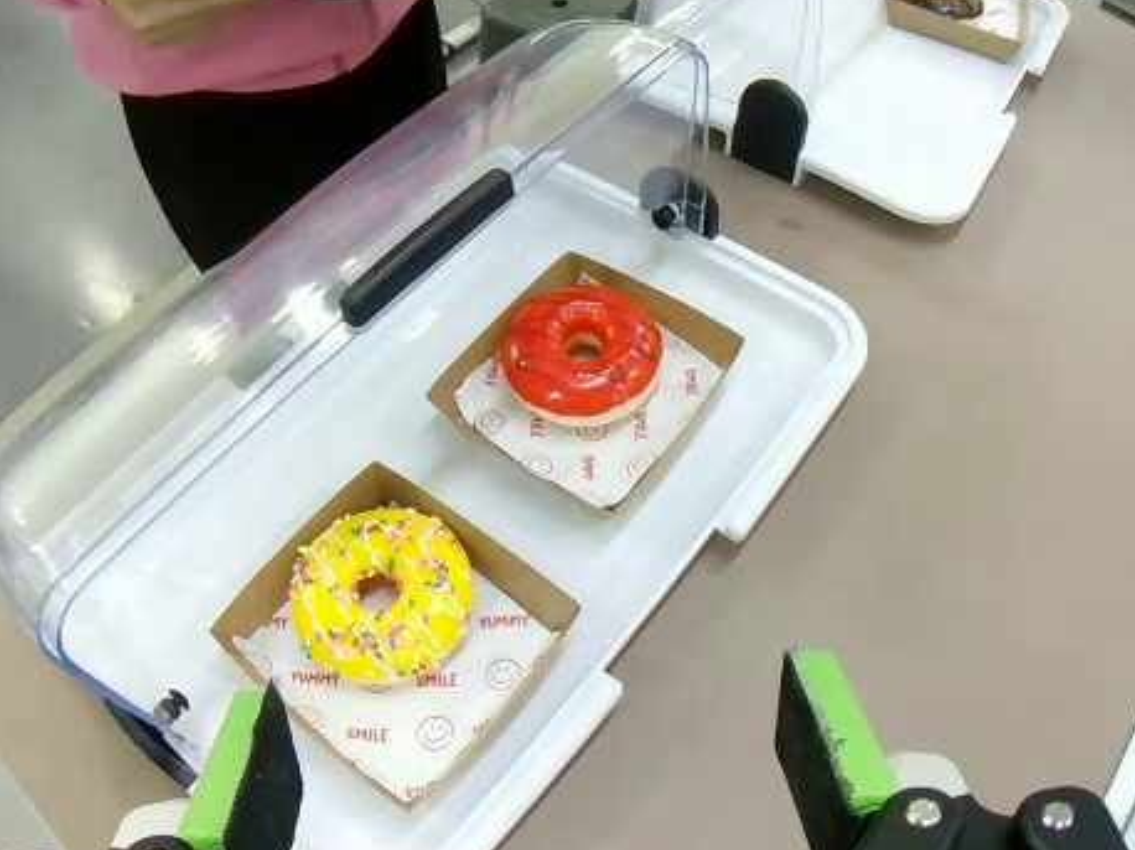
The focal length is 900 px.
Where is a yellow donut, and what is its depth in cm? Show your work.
Pixel: (402, 548)
Endpoints: (292, 613), (472, 577)
Size in the image = √((472 - 292)² + (613 - 577)²) = 184 px
Actual size ≈ 9.2 cm
Depth = focal length × actual size / size in the image = 900 × 9.2 / 184 = 45.0 cm
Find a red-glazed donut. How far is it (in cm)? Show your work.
Pixel: (578, 350)
Endpoints: (501, 355), (660, 355)
Size in the image = 660 - 501 = 159 px
Actual size ≈ 9.0 cm
Depth = focal length × actual size / size in the image = 900 × 9.0 / 159 = 50.9 cm
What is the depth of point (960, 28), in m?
0.71
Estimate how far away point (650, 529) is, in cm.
47.9
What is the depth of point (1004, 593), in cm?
44.6
